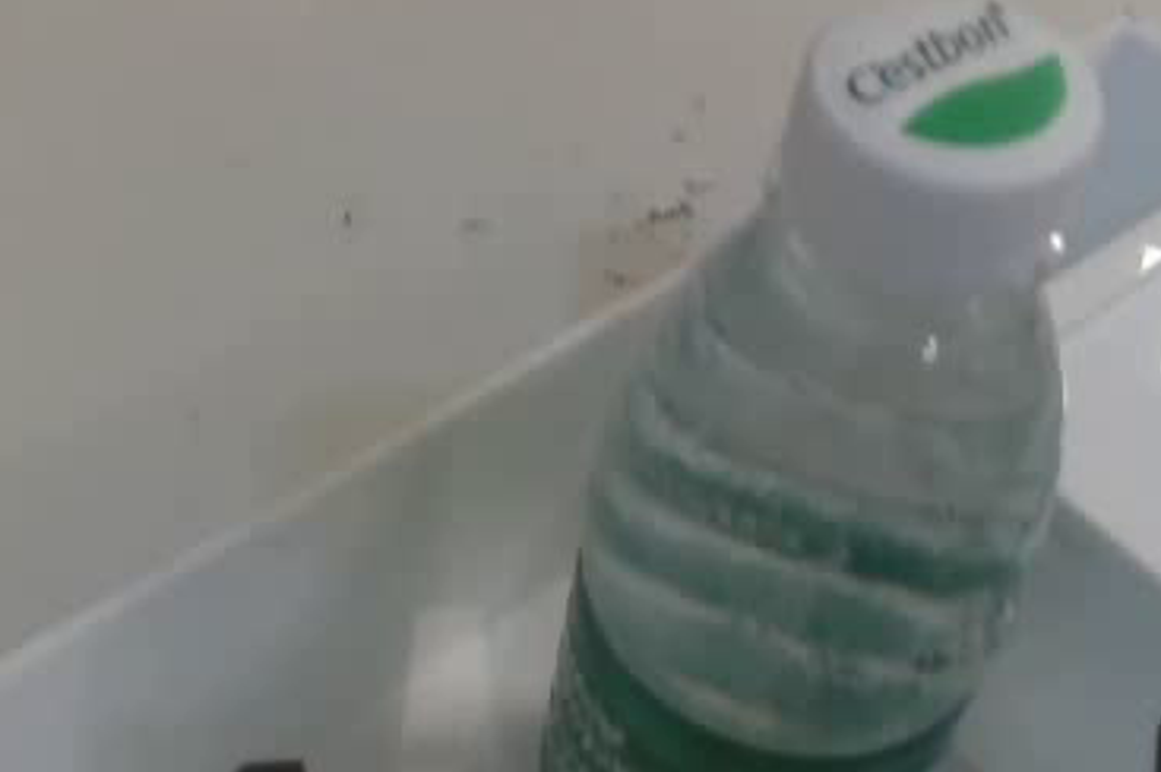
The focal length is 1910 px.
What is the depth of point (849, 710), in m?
0.25
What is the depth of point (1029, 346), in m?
0.23
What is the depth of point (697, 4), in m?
0.51
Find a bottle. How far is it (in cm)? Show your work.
Location: (830, 454)
Opposite edges: (612, 426), (1020, 571)
Size in pixels = √((1020 - 612)² + (571 - 426)²) = 433 px
Real size ≈ 5.5 cm
Distance from the camera = focal length · real size / size in pixels = 1910 · 5.5 / 433 = 24.3 cm
